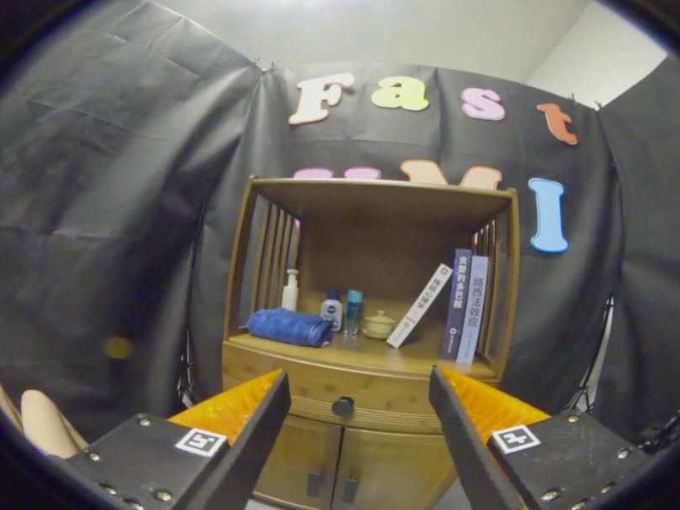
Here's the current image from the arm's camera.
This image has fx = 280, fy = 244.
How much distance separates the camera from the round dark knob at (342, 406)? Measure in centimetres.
Looking through the camera, the round dark knob at (342, 406) is about 38.9 centimetres away.
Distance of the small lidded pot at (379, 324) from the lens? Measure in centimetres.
The distance from the camera to the small lidded pot at (379, 324) is 68.5 centimetres.
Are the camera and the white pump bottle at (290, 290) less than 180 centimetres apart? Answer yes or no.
yes
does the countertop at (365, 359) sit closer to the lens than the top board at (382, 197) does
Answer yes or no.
yes
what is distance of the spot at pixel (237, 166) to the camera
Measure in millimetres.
The spot at pixel (237, 166) sits 972 millimetres from the camera.
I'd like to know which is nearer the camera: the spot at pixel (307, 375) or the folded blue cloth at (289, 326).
Looking at the spot at pixel (307, 375) and the folded blue cloth at (289, 326), what sits nearer the lens is the spot at pixel (307, 375).
